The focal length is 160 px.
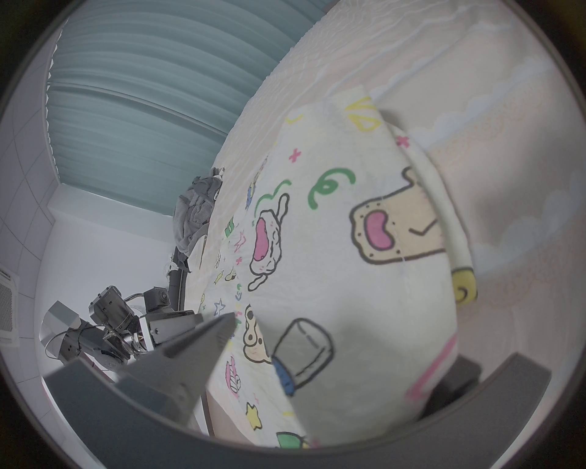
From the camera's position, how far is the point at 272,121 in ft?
0.934

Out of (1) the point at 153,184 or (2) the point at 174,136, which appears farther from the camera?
(1) the point at 153,184

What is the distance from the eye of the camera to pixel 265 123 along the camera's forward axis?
0.319m

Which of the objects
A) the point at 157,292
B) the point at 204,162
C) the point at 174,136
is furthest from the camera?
the point at 204,162

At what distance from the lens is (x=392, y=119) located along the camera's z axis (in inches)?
3.26

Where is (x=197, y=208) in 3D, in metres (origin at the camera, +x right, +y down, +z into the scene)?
(-0.387, -0.109, 0.574)

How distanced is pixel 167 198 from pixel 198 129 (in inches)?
46.41

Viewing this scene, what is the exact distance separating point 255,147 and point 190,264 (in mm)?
465

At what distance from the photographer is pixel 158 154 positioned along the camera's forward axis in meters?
1.238

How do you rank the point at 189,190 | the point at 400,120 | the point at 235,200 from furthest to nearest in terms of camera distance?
the point at 189,190 > the point at 235,200 > the point at 400,120

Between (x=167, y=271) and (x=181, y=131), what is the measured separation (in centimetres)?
186.8

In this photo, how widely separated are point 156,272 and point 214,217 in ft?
7.371

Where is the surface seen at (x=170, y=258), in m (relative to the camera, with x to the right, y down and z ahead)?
(-1.829, 0.354, 1.987)

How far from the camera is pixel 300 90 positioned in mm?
223

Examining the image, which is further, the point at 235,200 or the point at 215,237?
the point at 215,237

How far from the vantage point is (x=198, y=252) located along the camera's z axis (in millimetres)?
523

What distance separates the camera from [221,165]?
0.736 meters

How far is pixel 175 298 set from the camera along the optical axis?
5.795ft

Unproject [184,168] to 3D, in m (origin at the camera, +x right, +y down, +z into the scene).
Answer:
(-1.211, -0.746, 1.468)

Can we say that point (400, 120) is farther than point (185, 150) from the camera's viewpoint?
No

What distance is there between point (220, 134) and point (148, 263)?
202.1 cm

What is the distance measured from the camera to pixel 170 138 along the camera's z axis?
3.692 ft

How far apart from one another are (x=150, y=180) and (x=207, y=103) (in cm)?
124.2
